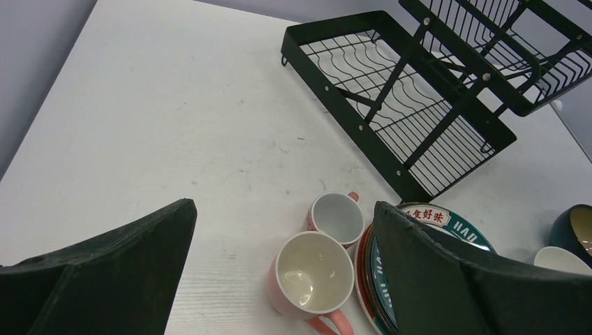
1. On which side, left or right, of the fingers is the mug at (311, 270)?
In the photo, the mug at (311, 270) is found to the right of the gripper.
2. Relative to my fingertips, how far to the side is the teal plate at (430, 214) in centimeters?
The off-center distance of the teal plate at (430, 214) from the gripper centerline is 20.2 centimeters right.
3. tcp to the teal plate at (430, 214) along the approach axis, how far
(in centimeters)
In the gripper's forward direction, the gap from the tips to the teal plate at (430, 214) measures 15.0 centimeters.
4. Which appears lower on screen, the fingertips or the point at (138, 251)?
In the 2D image, the point at (138, 251) appears lower than the fingertips.
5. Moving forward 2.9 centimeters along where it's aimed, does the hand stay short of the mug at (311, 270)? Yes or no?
yes
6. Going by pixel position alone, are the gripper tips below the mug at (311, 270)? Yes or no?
No.
